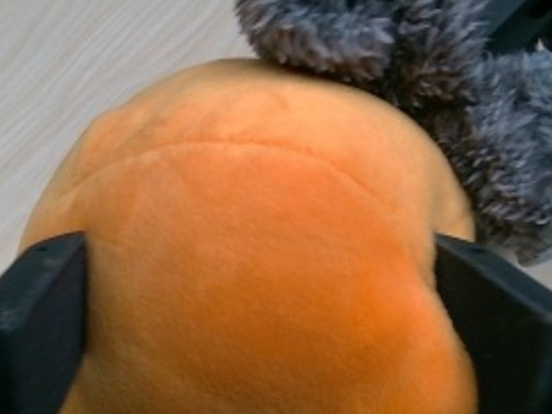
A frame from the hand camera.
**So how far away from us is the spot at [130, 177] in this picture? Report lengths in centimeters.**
8.4cm.

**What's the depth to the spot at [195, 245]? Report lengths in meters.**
0.077m.

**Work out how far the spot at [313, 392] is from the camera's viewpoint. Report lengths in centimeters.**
7.3cm.

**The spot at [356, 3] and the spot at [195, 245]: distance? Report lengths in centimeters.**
7.2cm.

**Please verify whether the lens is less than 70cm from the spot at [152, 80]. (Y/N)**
Y.

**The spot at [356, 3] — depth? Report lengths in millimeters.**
117mm.

